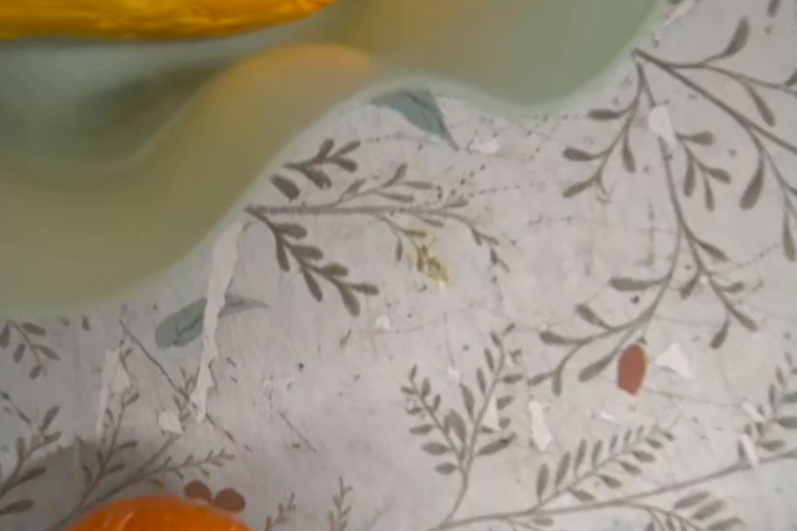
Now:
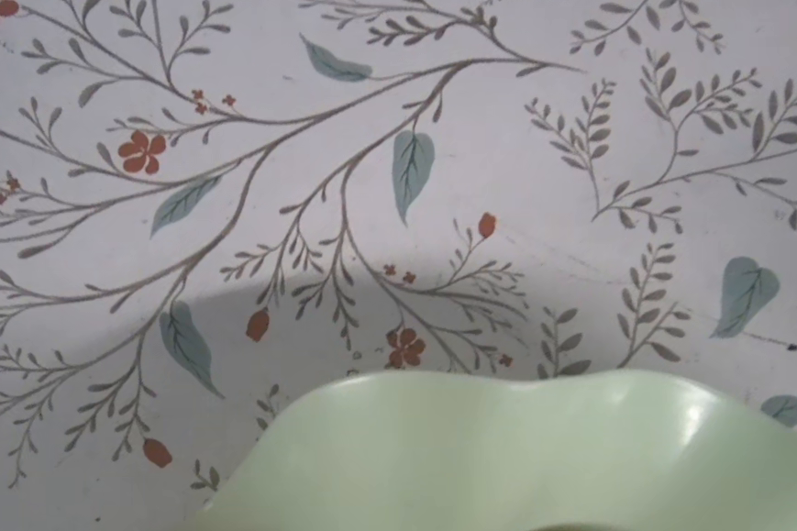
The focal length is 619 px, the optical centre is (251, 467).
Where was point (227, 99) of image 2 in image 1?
out of view
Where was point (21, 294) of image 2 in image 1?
out of view
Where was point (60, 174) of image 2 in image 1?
out of view
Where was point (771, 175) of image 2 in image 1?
out of view
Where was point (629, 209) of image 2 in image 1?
out of view
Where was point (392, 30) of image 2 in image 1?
out of view
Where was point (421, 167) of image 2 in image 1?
out of view
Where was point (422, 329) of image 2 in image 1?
out of view
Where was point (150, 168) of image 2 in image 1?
out of view
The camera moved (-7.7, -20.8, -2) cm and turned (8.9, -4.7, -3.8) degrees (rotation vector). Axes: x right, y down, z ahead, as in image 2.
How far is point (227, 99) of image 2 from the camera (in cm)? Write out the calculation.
In image 1: out of view, so can't triangulate
Depth by eye ≈ 21.1 cm
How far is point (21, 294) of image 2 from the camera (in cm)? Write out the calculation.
In image 1: out of view, so can't triangulate
Depth by eye ≈ 19.6 cm
